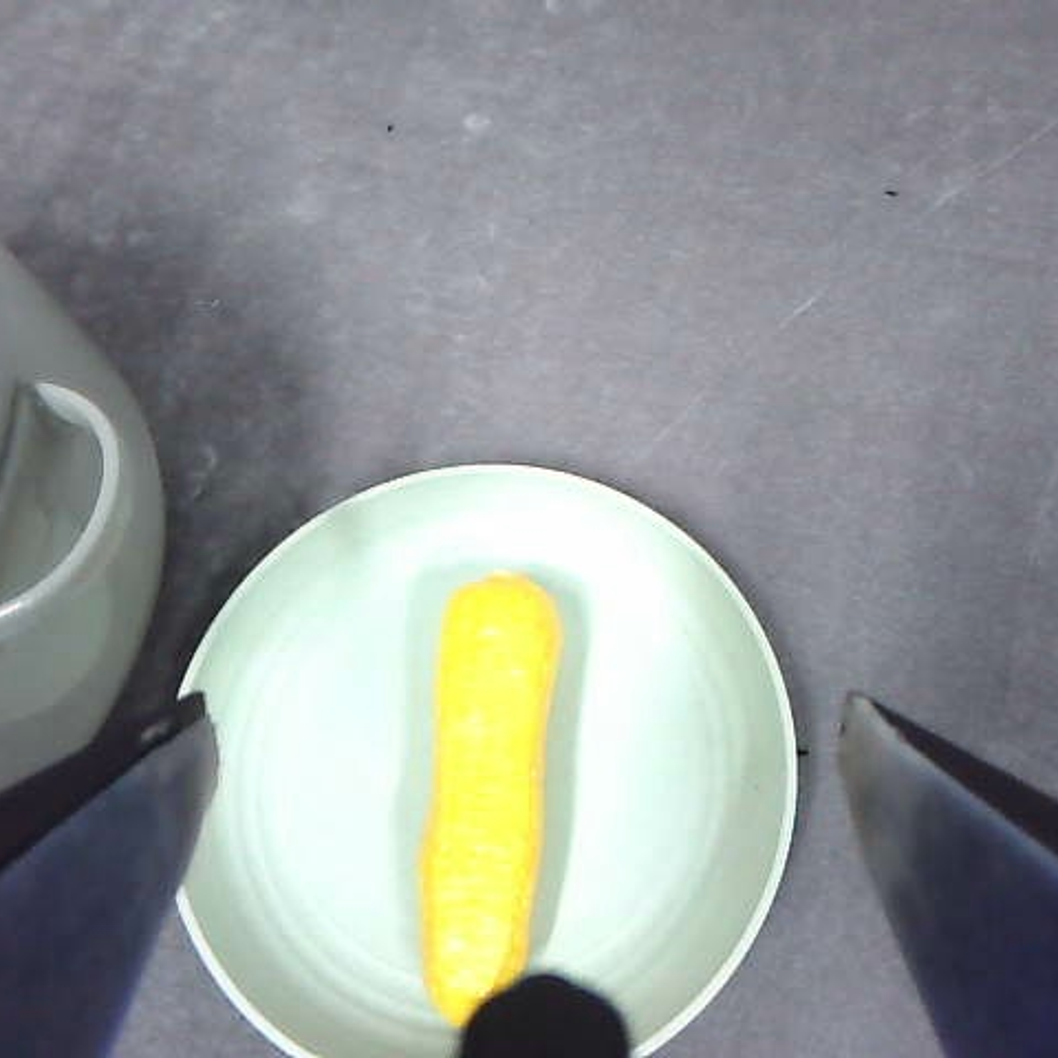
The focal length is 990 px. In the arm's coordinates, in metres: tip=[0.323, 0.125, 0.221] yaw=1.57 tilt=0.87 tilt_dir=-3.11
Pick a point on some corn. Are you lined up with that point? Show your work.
Corn: at (492, 772)
Going straight down, the gripper lands at: (550, 921)
Error right in the image: about -0.017 m
Error up in the image: about 0.037 m
Image right, in the arm's axes = (cos(yaw), sin(yaw)) = (cos(1.57), sin(1.57)) = (0.001, 1.000)
Image up, in the arm's axes = (-sin(yaw), cos(yaw)) = (-1.000, 0.001)
Move = error right * image right + error up * image up = -0.017 * (0.001, 1.000) + 0.037 * (-1.000, 0.001) = (-0.037, -0.017) m
Target = tip + move = (0.323, 0.125) + (-0.037, -0.017) = (0.286, 0.108) m
Length of the move = sqrt((-0.037)^2 + (-0.017)^2) = 0.041 m
Lined up (within 0.02 m)? 0.041 >= 0.02, so no
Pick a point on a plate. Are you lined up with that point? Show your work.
Plate: at (688, 664)
Going straight down, the gripper lands at: (550, 921)
Error right in the image: about 0.048 m
Error up in the image: about 0.080 m
Image right, in the arm's axes = (cos(yaw), sin(yaw)) = (cos(1.57), sin(1.57)) = (0.001, 1.000)
Image up, in the arm's axes = (-sin(yaw), cos(yaw)) = (-1.000, 0.001)
Move = error right * image right + error up * image up = 0.048 * (0.001, 1.000) + 0.080 * (-1.000, 0.001) = (-0.080, 0.048) m
Target = tip + move = (0.323, 0.125) + (-0.080, 0.048) = (0.243, 0.173) m
Length of the move = sqrt((-0.080)^2 + 0.048^2) = 0.093 m
Lined up (within 0.02 m)? 0.093 >= 0.02, so no
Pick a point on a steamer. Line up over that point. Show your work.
Steamer: at (29, 620)
Going straight down, the gripper lands at: (550, 921)
Error right in the image: about -0.125 m
Error up in the image: about 0.055 m
Image right, in the arm's axes = (cos(yaw), sin(yaw)) = (cos(1.57), sin(1.57)) = (0.001, 1.000)
Image up, in the arm's axes = (-sin(yaw), cos(yaw)) = (-1.000, 0.001)
Move = error right * image right + error up * image up = -0.125 * (0.001, 1.000) + 0.055 * (-1.000, 0.001) = (-0.055, -0.125) m
Target = tip + move = (0.323, 0.125) + (-0.055, -0.125) = (0.268, 0.000) m
Length of the move = sqrt((-0.055)^2 + (-0.125)^2) = 0.137 m
Lined up to begin with (within 0.02 m)? 0.137 >= 0.02, so no
